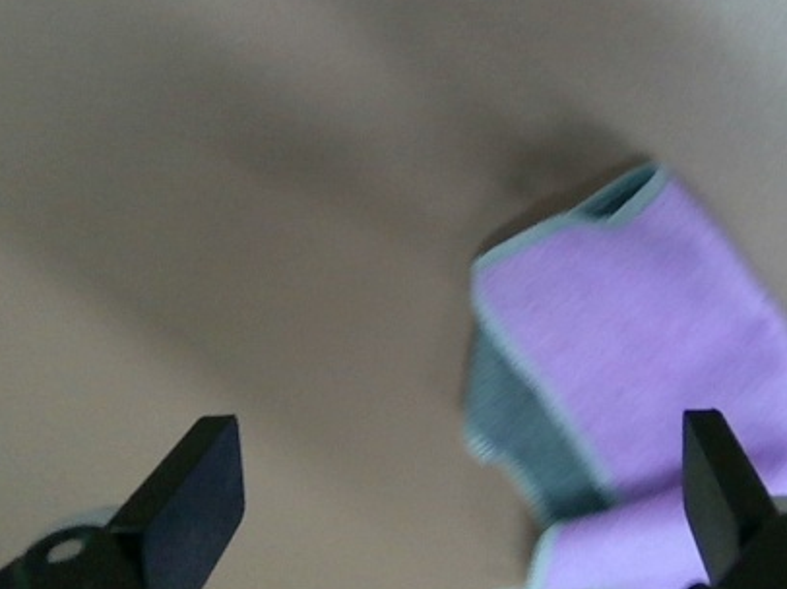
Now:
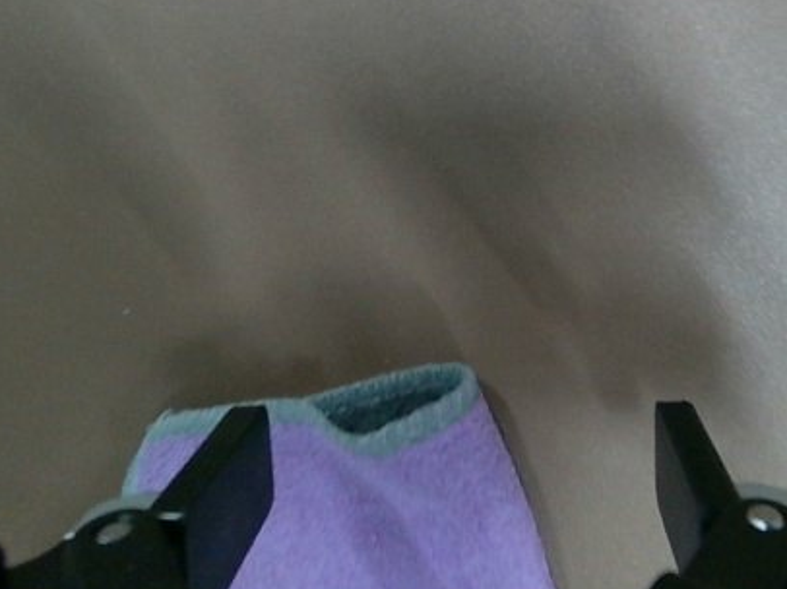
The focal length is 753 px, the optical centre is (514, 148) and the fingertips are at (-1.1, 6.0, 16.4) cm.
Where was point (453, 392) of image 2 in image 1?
[653, 177]
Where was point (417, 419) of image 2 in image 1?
[637, 198]
